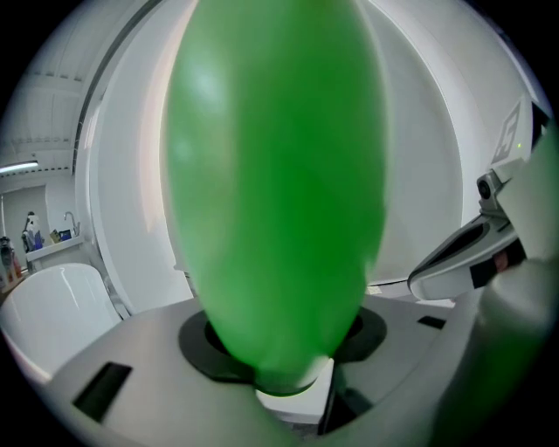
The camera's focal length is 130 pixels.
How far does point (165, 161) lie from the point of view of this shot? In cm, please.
27.2 cm

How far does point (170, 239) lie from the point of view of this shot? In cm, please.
31.4 cm

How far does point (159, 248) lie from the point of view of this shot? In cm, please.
29.3 cm

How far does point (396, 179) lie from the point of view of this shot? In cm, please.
16.8 cm

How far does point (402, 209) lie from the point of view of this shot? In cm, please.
17.3 cm

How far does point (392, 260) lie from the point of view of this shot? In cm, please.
19.0 cm

